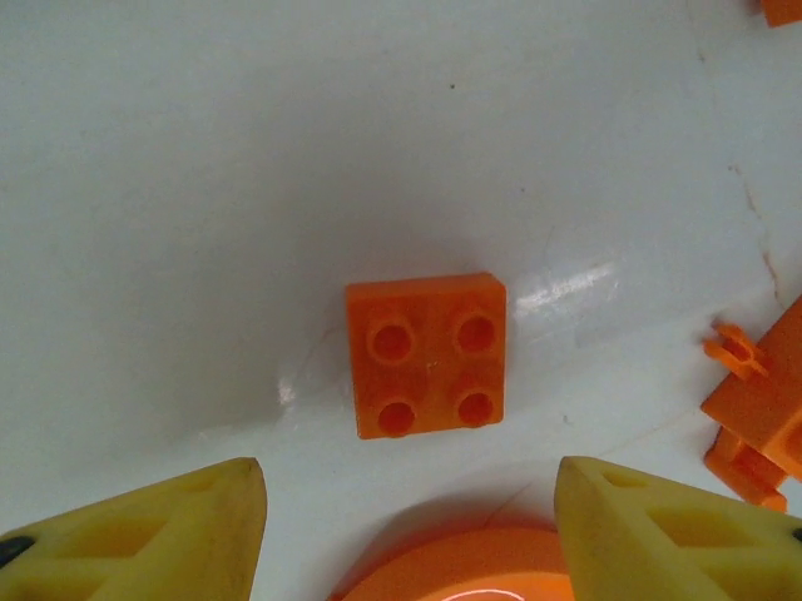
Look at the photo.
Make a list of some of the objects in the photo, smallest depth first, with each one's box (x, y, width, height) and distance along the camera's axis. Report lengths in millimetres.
1. orange toy building block: [346, 273, 160, 166]; 97 mm
2. orange plastic toy part: [332, 527, 242, 74]; 113 mm
3. orange toy building block: [702, 298, 100, 213]; 113 mm

